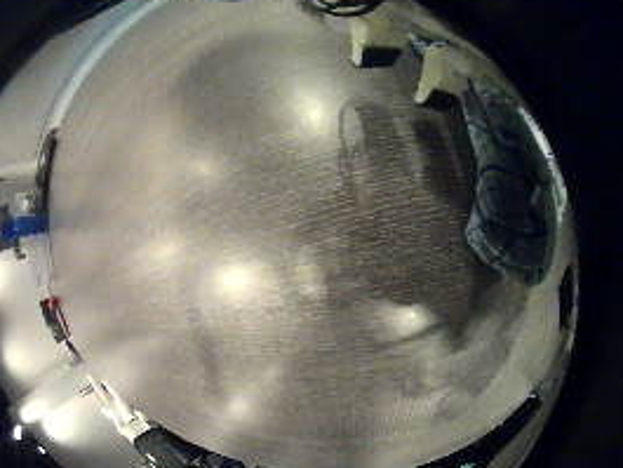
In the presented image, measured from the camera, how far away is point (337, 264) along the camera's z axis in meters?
0.080

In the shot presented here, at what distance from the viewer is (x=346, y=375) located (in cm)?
8.0

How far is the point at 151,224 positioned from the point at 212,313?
0.254 feet

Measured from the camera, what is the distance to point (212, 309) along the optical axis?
0.286 ft

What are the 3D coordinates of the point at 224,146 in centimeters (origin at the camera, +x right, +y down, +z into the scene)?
(-4.3, -4.9, 8.4)

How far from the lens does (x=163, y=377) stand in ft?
0.320

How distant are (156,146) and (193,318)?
0.414 ft

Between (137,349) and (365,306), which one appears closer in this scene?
(365,306)

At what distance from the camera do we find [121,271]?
98 millimetres

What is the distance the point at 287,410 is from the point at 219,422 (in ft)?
0.311

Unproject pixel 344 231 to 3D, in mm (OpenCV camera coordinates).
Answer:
(14, -1, 80)

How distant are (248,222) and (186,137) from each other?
0.230 feet

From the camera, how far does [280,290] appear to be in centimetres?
8.3

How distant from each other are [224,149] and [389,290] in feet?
0.352

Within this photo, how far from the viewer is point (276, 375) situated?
0.276 feet

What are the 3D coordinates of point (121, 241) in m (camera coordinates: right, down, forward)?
(-0.160, -0.005, 0.096)

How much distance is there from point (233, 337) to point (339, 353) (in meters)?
0.064

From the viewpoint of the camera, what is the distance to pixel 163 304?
92mm

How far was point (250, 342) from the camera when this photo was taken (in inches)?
3.36

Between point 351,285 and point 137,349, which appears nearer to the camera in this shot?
point 351,285
